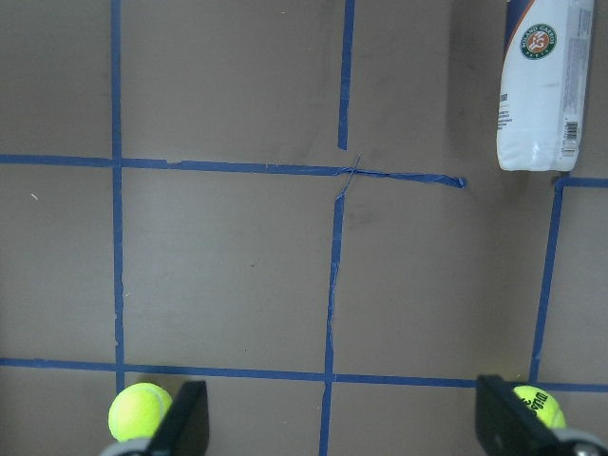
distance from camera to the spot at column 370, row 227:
0.492 m
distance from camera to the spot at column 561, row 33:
0.387 m
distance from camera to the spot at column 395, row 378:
0.520 m
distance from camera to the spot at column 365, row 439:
0.534 m
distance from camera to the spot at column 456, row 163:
0.479 m
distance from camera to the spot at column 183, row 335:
0.517 m
